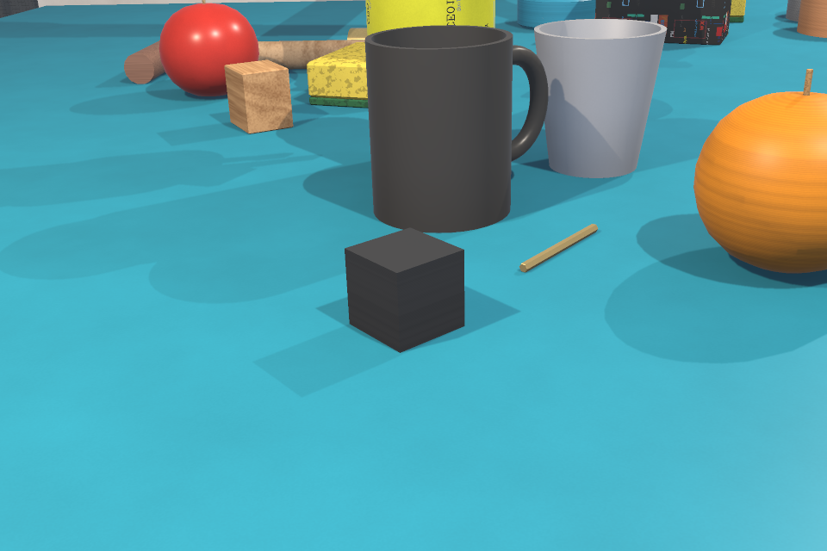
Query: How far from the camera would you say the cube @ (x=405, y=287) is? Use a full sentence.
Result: The scene depth at the cube @ (x=405, y=287) is 32.0 centimetres.
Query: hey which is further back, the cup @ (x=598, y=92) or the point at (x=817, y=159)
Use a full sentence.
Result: As for the cup @ (x=598, y=92) and the point at (x=817, y=159), the farther away is the cup @ (x=598, y=92).
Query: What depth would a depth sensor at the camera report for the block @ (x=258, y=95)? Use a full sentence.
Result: The scene depth at the block @ (x=258, y=95) is 61.3 centimetres.
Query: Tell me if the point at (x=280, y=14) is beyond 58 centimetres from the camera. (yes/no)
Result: Yes
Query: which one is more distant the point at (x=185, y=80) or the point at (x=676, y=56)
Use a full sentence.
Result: Between the point at (x=676, y=56) and the point at (x=185, y=80), the one that lies farther from the camera is the point at (x=676, y=56).
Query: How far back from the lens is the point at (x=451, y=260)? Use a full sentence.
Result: The scene depth at the point at (x=451, y=260) is 33.1 centimetres.
